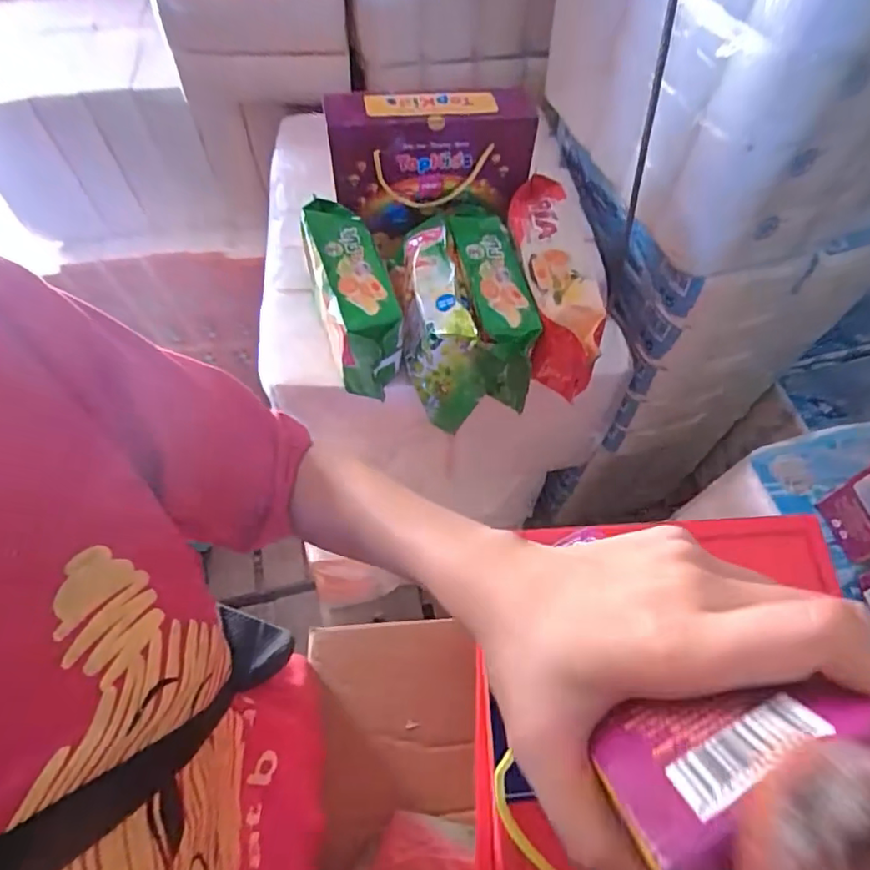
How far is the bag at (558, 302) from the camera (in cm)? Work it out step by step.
Endpoints: (538, 174), (574, 400)
True size ~ 28.6 cm
Apparent size = sqrt((574 - 538)**2 + (400 - 174)**2) = 229 px
Focal length ~ 560 px
Depth = focal length * true size / apparent size = 560 * 28.6 / 229 = 69.9 cm
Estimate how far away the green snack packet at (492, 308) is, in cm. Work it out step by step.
Endpoints: (477, 206), (522, 411)
True size ~ 26.3 cm
Apparent size = sqrt((522 - 477)**2 + (411 - 206)**2) = 210 px
Depth = focal length * true size / apparent size = 560 * 26.3 / 210 = 70.1 cm
